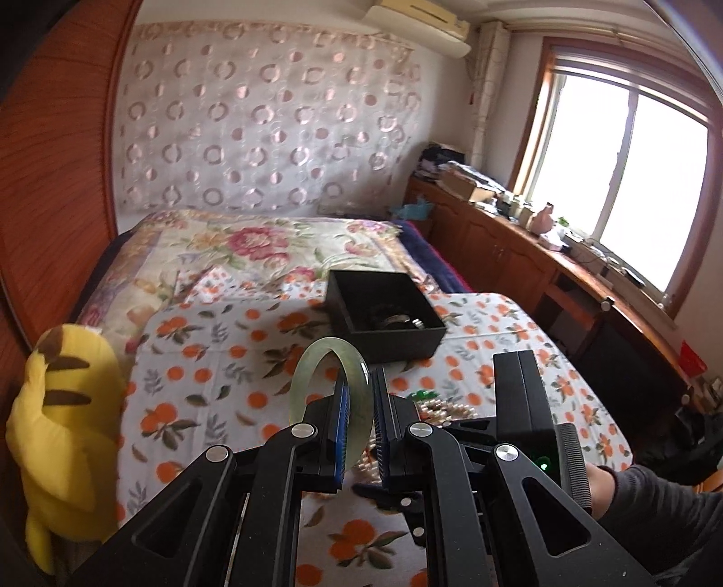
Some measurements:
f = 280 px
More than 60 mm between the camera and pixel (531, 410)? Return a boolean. True
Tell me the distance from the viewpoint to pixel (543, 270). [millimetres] 1242 mm.
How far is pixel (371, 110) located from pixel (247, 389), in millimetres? 2158 mm.
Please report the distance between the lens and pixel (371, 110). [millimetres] 1723 mm.
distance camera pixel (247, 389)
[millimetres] 269 mm.
